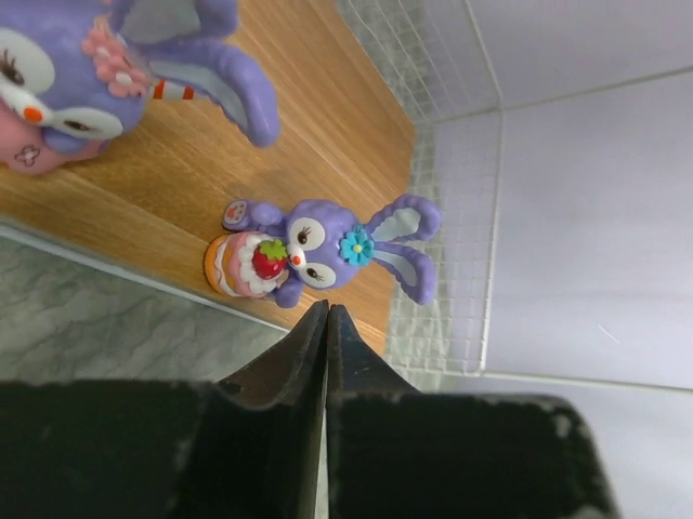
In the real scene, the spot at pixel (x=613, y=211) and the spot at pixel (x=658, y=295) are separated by 8.6 cm, point to point.
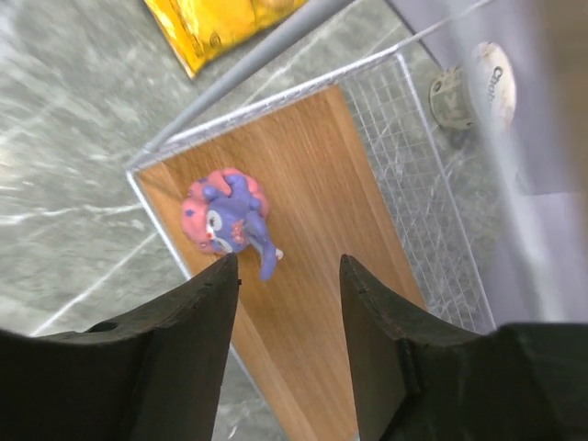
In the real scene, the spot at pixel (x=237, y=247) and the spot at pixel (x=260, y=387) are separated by 13.4 cm, point to point.
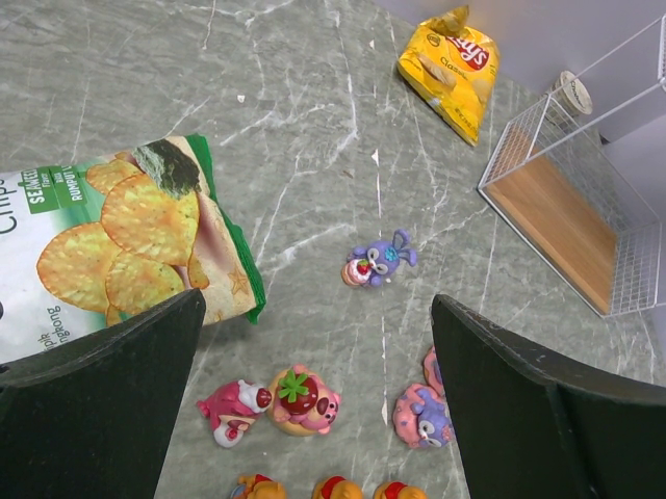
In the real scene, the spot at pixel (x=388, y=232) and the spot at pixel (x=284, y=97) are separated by 20.0 cm, point to point.
